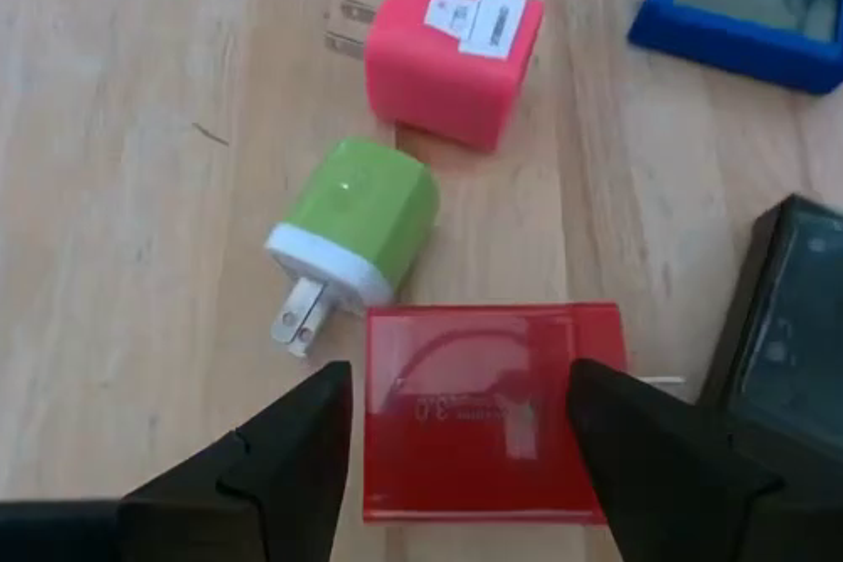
The green plug near x=359, y=224 lies to the gripper's left.
Right now, the pink cube near x=446, y=53 is 7.8 cm from the gripper tips.
Moving straight along its axis, the tool tip reaches the level of the green plug near x=359, y=224 after 2.7 cm.
The gripper-frame vertical offset from the gripper line to the green plug near x=359, y=224 comes out to 2.5 cm up.
